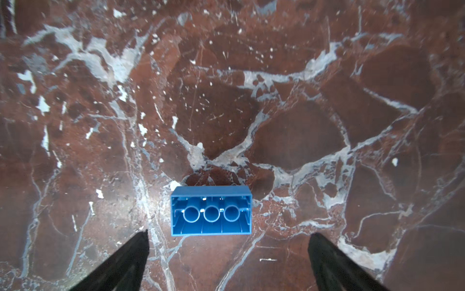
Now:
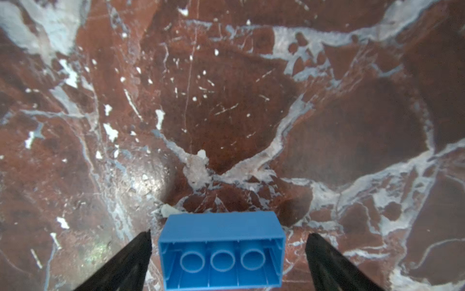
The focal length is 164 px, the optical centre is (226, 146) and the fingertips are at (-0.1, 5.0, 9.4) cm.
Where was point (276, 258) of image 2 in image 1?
[247, 212]
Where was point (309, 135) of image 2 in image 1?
[269, 135]
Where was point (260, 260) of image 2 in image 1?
[237, 214]
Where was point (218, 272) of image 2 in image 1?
[209, 223]
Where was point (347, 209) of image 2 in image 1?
[299, 188]
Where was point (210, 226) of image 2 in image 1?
[204, 191]
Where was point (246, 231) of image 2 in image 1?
[227, 193]
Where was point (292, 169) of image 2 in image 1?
[259, 157]
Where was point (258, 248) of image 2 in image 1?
[235, 205]
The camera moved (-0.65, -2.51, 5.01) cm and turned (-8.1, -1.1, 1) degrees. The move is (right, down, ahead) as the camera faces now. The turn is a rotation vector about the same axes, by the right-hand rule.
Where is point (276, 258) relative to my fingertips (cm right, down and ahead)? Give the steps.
Same point in image 1: (247, 212)
Lens distortion: small
Corrected for the turn = (247, 212) rotated by (8.1, 1.1, -1) degrees = (250, 186)
Disparity in y = 186 − 258 = -72 px
Pixels from centre = 186 − 146 = 40 px
Depth = (focal length × move down − pixels from centre × move ahead) / disparity = (164 × (-2.51) − 40 × 5.01) / (-72) = (-411.64 − 200.4) / (-72) = -612.04 / (-72) = 8.5 cm
Right of the camera ≈ 2.6 cm
Down from the camera ≈ 5.5 cm
From the fingertips = (right, down, depth) − fingertips = (2.6, 5.5, 8.5) − (-0.1, 5.0, 9.4) = (2.7, 0.5, -0.9) cm
Between the fingers? maybe
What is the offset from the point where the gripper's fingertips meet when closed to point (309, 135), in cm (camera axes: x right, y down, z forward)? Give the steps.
Same point in image 1: (269, 135)
Lens distortion: small
Corrected for the turn = (269, 135) rotated by (8.1, 1.1, -1) degrees = (273, 110)
Disparity in x = 273 − 309 = -36 px
Pixels from centre = 273 − 226 = 47 px
Depth = (focal length × move right − pixels from centre × move ahead) / disparity = (164 × (-0.65) − 47 × 5.01) / (-36) = (-106.6 − 235.47) / (-36) = -342.07 / (-36) = 9.5 cm
Right of the camera = (x − centre x) × depth / focal length = (309 − 226) × 9.5 / 164 = 4.8 cm
Down from the camera = (y − centre y) × depth / focal length = (135 − 146) × 9.5 / 164 = -0.6 cm
From the fingertips = (right, down, depth) − fingertips = (4.8, -0.6, 9.5) − (-0.1, 5.0, 9.4) = (4.9, -5.6, 0.1) cm
Between the fingers? no
